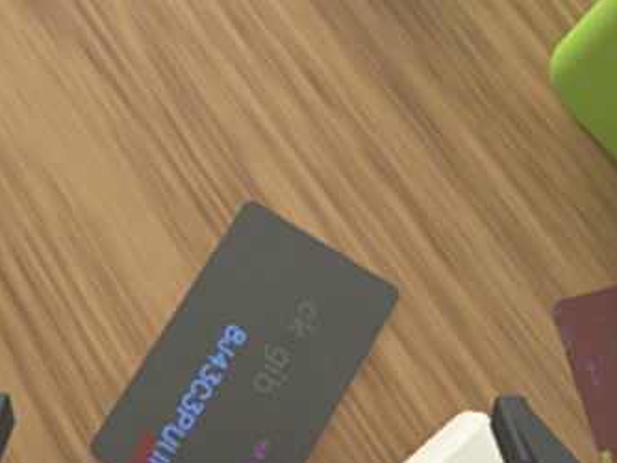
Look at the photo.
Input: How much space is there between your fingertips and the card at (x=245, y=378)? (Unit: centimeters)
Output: roughly 7.7 centimeters
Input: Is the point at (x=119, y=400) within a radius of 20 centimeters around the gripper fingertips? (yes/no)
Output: yes
